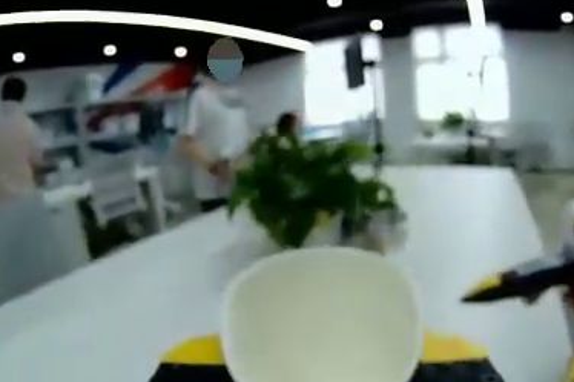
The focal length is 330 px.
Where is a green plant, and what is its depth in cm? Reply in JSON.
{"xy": [296, 184], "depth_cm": 65.7}
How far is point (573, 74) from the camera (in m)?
3.69
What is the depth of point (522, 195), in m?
1.11
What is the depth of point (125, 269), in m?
0.80
